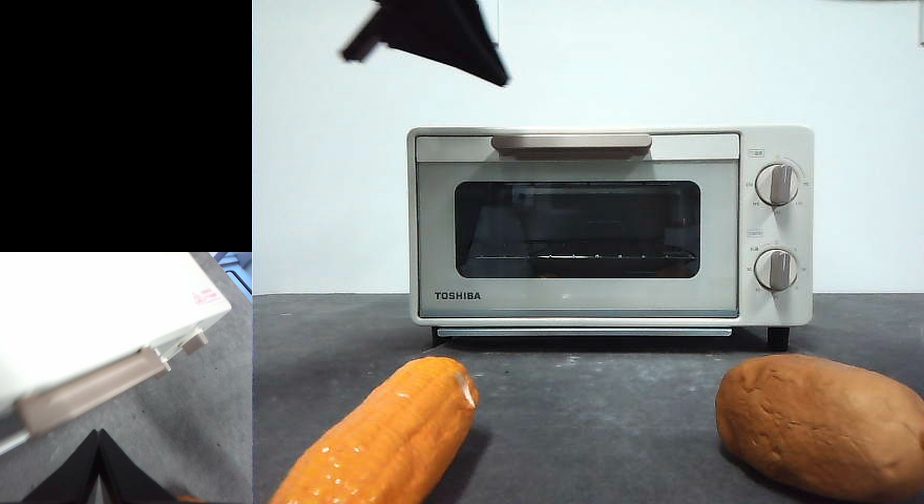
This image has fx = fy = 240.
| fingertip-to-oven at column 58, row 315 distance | 9.8 cm |
